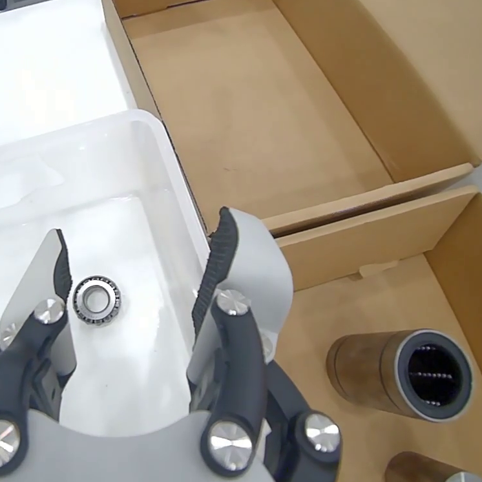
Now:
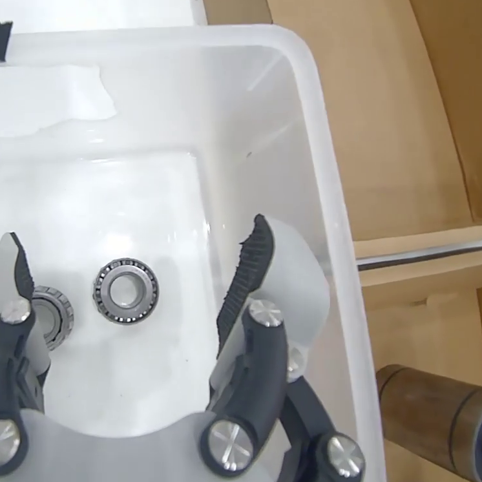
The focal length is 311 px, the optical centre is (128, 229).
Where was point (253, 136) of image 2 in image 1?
[154, 173]
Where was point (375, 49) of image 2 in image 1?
[275, 87]
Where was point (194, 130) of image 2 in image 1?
[130, 179]
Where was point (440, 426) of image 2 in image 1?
[373, 370]
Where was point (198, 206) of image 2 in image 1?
[148, 232]
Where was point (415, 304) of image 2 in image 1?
[356, 278]
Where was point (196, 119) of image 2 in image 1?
[124, 171]
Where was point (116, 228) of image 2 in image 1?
[89, 258]
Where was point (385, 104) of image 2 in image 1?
[290, 125]
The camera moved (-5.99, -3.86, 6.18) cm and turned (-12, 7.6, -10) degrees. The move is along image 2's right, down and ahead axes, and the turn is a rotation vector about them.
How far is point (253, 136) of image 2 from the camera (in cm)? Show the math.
Same point in image 1: (154, 173)
Lens distortion: small
Without the rotation = (154, 173) rotated by (12, -7.6, 10) degrees = (129, 105)
Parallax in x = 129 − 253 = -124 px
Pixels from centre = 129 − 128 = 1 px
Depth = (focal length × move right − pixels from centre × move ahead) / parallax = (311 × (-5.99) − 1 × 6.18) / (-124) = (-1862.89 − 6.18) / (-124) = -1869.07 / (-124) = 15.1 cm
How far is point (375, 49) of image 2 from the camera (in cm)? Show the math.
Same point in image 1: (275, 87)
Lens distortion: too large to triangulate
Depth ≈ 23.1 cm
